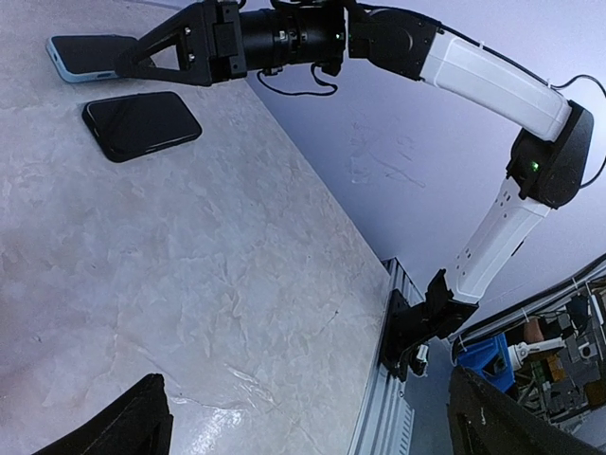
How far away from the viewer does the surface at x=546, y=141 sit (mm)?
Approximately 300 mm.
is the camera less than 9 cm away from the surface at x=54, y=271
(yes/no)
no
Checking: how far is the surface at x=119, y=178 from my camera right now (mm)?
It's roughly 279 mm from the lens.
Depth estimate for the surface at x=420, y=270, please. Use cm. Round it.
I'd estimate 74 cm.
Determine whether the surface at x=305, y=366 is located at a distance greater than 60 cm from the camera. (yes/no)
no
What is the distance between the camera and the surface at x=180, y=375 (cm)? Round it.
Roughly 23 cm.
